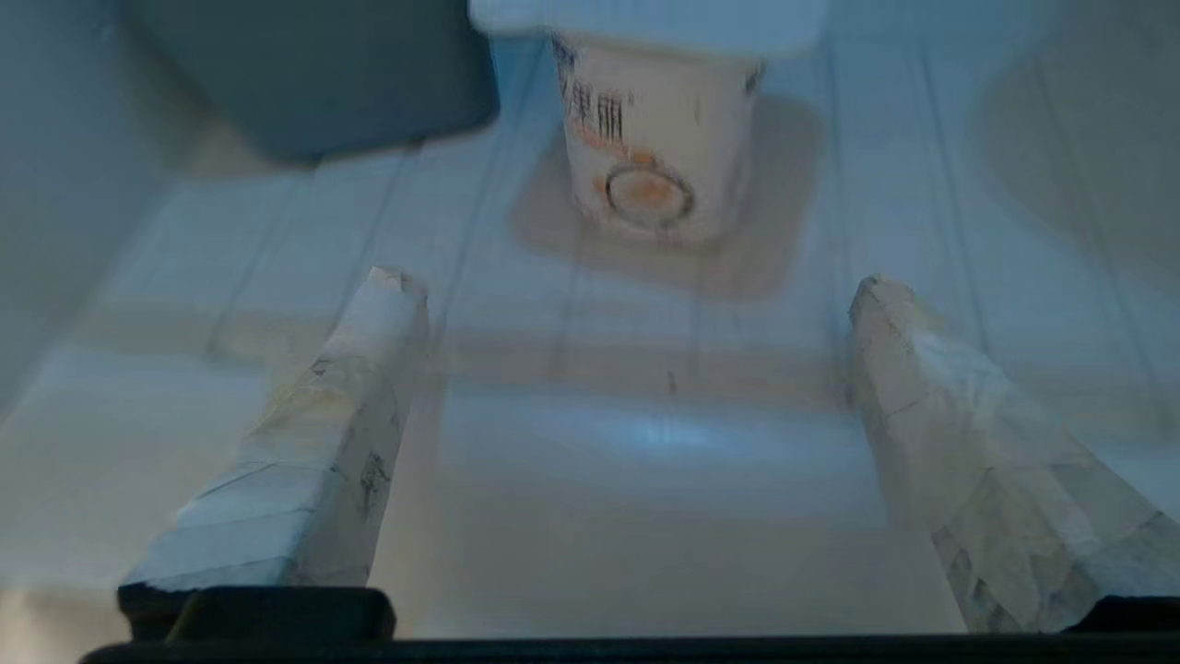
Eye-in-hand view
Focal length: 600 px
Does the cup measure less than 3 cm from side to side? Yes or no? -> no
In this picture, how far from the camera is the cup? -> Estimated at 12.9 cm.
